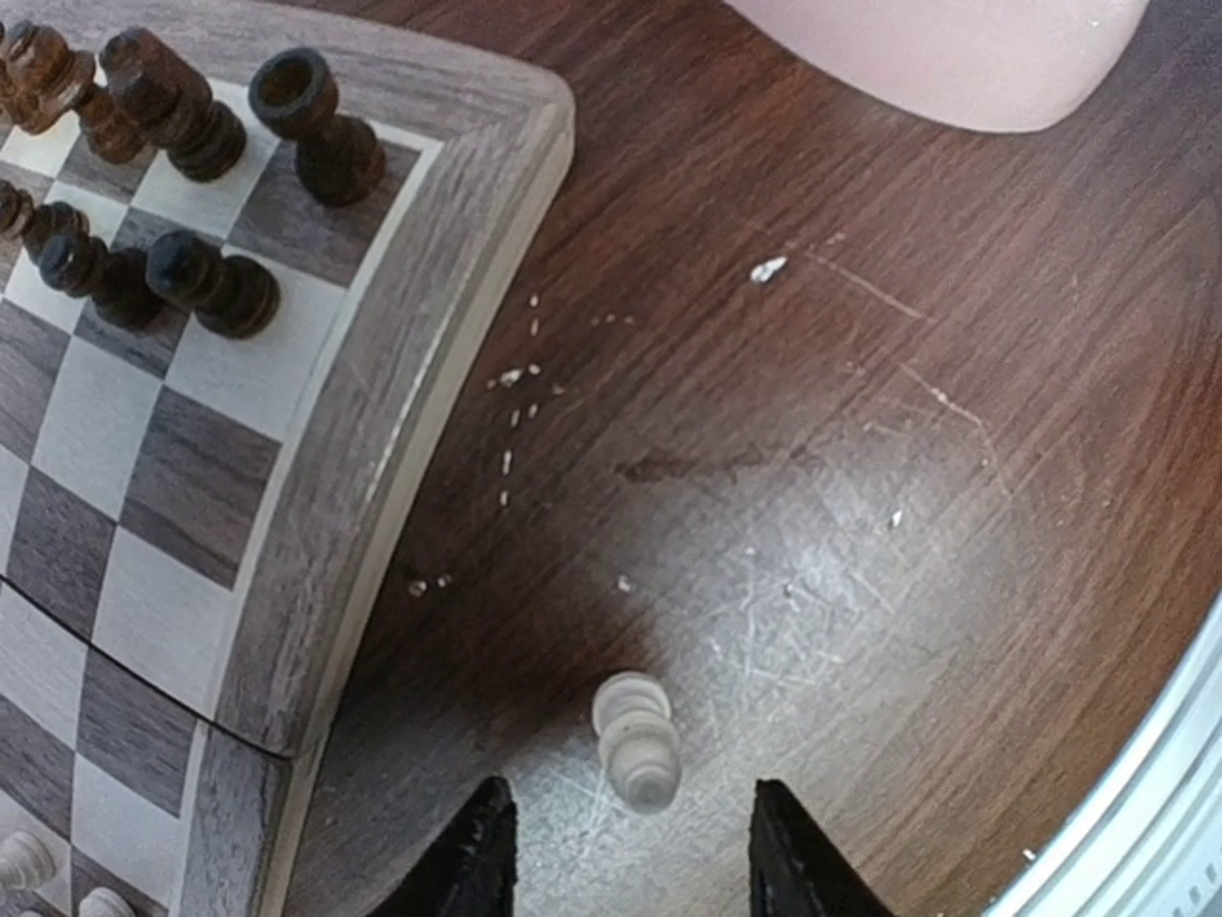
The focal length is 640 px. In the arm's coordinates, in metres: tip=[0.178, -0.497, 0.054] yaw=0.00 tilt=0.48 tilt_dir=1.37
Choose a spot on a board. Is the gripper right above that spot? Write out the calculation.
Board: at (205, 488)
Where the gripper would land: (616, 726)
Error right in the image ≈ -0.079 m
Error up in the image ≈ 0.051 m
Image right, in the arm's axes = (cos(yaw), sin(yaw)) = (cos(0.00), sin(0.00)) = (1.000, 0.000)
Image up, in the arm's axes = (-sin(yaw), cos(yaw)) = (0.000, 1.000)
Move = error right * image right + error up * image up = -0.079 * (1.000, 0.000) + 0.051 * (0.000, 1.000) = (-0.079, 0.051) m
Goal = tip + move = (0.178, -0.497) + (-0.079, 0.051) = (0.099, -0.446) m
Length of the move = sqrt((-0.079)^2 + 0.051^2) = 0.094 m
Lined up (within 0.02 m)? 0.094 >= 0.02, so no
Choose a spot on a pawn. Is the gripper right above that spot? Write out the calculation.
Pawn: at (294, 94)
Where the gripper would land: (616, 726)
Error right in the image ≈ -0.054 m
Error up in the image ≈ 0.111 m
Image right, in the arm's axes = (cos(yaw), sin(yaw)) = (cos(0.00), sin(0.00)) = (1.000, 0.000)
Image up, in the arm's axes = (-sin(yaw), cos(yaw)) = (0.000, 1.000)
Move = error right * image right + error up * image up = -0.054 * (1.000, 0.000) + 0.111 * (0.000, 1.000) = (-0.054, 0.111) m
Goal = tip + move = (0.178, -0.497) + (-0.054, 0.111) = (0.124, -0.386) m
Length of the move = sqrt((-0.054)^2 + 0.111^2) = 0.123 m
Lined up (within 0.02 m)? 0.123 >= 0.02, so no
